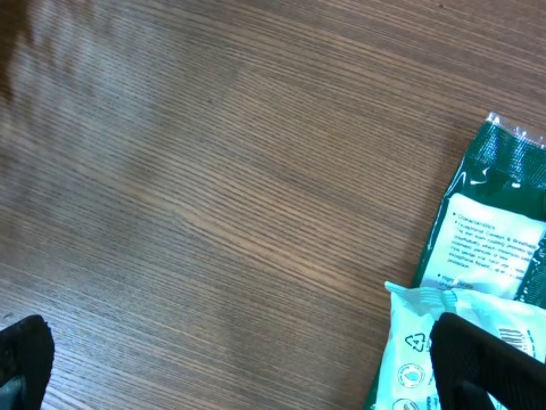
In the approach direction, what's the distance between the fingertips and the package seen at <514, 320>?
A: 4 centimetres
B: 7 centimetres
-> B
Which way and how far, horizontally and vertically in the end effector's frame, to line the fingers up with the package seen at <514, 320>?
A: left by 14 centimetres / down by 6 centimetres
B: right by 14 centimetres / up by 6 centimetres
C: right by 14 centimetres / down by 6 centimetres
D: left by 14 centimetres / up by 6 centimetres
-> C
